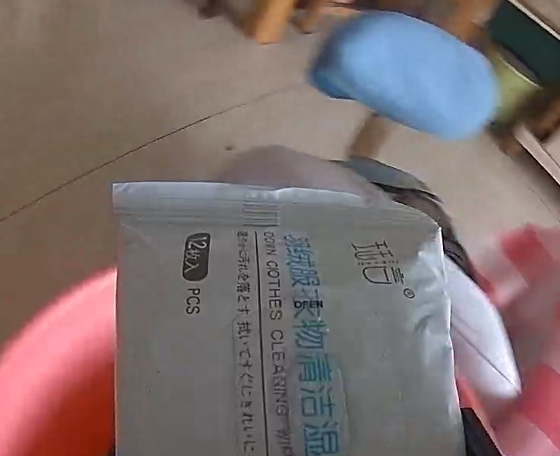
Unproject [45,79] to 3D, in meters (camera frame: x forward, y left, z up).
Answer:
(0.910, 0.507, 0.336)

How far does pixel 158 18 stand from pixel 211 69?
0.26 meters

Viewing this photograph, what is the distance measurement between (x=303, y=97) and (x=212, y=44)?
0.28m

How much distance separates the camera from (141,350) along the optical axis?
0.10 metres

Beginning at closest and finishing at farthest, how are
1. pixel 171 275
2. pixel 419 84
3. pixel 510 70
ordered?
pixel 171 275, pixel 419 84, pixel 510 70

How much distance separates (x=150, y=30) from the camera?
44.14 inches

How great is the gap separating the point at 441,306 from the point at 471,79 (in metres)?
0.53

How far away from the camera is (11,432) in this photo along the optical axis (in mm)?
127

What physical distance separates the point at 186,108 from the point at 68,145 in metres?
0.27

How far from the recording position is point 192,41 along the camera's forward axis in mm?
1147

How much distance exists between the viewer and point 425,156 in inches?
47.65

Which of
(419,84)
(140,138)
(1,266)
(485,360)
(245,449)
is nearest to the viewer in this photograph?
(245,449)

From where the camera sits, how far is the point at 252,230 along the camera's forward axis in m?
0.12

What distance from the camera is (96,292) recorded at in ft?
0.52

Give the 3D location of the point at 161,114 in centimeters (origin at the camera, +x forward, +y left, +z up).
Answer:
(95.2, 24.5, 24.0)

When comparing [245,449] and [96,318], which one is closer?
[245,449]

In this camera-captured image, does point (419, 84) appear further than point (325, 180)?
Yes

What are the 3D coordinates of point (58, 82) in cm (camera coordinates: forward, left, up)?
(91.7, 47.9, 32.8)

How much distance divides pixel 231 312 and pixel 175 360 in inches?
0.65

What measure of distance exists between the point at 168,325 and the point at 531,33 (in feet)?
4.92

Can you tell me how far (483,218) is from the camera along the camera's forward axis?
1.16 metres

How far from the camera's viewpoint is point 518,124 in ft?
4.38

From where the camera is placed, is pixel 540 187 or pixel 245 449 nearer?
pixel 245 449
